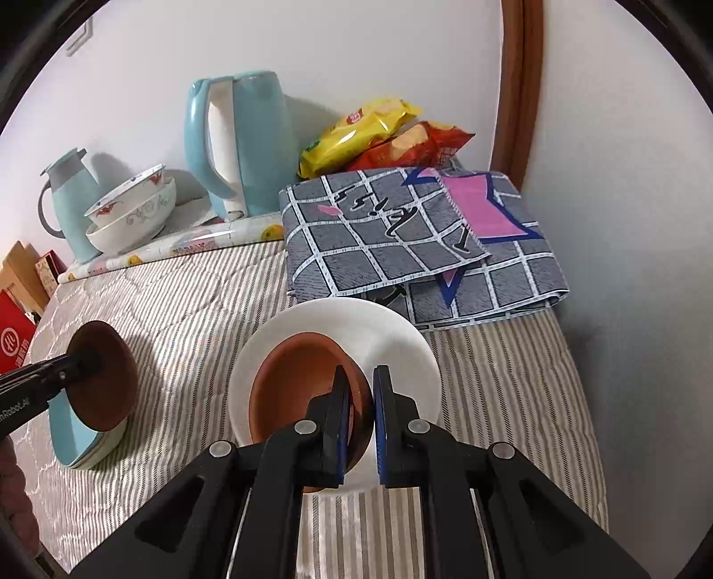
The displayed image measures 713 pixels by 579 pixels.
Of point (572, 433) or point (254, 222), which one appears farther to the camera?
point (254, 222)

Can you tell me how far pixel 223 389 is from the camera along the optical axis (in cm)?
20.2

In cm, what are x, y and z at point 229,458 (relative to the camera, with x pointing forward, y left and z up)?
(6.1, 3.7, -4.3)

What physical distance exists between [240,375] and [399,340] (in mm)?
100

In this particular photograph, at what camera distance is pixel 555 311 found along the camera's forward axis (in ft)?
1.226

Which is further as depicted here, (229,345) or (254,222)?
(254,222)

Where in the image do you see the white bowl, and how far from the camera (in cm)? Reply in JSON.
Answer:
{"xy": [405, 364], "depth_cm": 16.5}

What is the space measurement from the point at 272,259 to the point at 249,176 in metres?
0.114

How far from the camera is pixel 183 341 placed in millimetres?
233

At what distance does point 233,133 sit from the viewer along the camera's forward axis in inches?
9.89

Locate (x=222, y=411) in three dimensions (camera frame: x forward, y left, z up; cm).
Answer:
(19.0, 11.4, -8.8)

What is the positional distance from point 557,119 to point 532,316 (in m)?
0.320

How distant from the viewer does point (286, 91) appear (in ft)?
1.094

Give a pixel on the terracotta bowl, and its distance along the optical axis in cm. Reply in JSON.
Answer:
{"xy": [303, 392], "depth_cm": 12.5}

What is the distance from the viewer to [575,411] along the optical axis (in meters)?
0.170

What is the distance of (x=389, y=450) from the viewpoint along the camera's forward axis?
7.0 centimetres

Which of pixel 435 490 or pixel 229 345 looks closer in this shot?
pixel 435 490

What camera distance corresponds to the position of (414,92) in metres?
0.350

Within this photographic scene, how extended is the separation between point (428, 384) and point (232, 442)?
15.2cm
